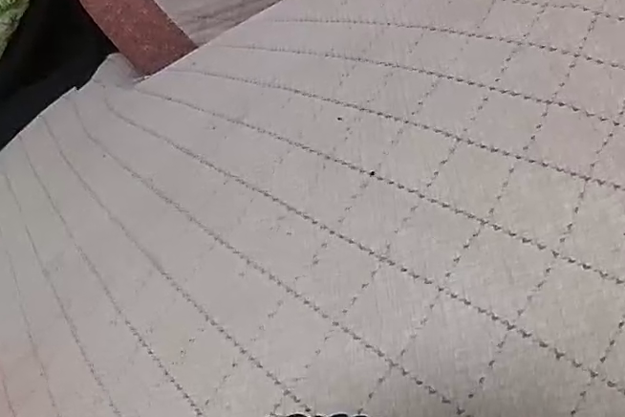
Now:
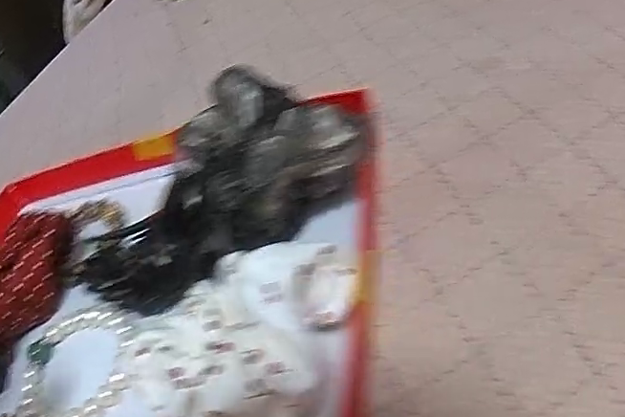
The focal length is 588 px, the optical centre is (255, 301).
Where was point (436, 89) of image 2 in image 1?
[22, 304]
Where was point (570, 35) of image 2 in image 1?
[112, 198]
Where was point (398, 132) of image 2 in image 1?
out of view
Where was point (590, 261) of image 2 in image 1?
out of view
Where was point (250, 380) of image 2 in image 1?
out of view
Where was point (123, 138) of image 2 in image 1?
out of view
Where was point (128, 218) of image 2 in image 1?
out of view
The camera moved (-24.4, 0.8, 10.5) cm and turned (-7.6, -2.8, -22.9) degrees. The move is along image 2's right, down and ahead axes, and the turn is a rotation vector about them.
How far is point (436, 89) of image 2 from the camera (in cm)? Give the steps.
Match in image 1: (22, 304)
Lens distortion: too large to triangulate
Depth ≈ 32.5 cm
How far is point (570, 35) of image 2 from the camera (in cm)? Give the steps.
Match in image 1: (112, 198)
Lens distortion: too large to triangulate
Depth ≈ 31.5 cm
